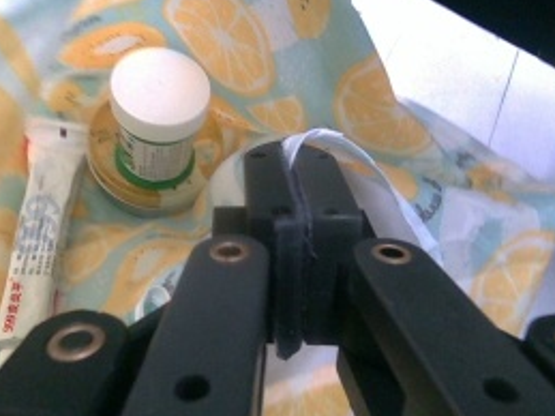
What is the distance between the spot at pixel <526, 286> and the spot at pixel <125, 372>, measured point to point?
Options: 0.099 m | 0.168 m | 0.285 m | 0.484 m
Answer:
0.285 m
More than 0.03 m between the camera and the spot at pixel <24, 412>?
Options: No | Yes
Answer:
Yes
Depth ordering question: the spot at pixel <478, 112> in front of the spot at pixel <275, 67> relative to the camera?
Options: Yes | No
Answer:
No
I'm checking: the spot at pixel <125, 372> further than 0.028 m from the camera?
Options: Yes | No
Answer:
Yes
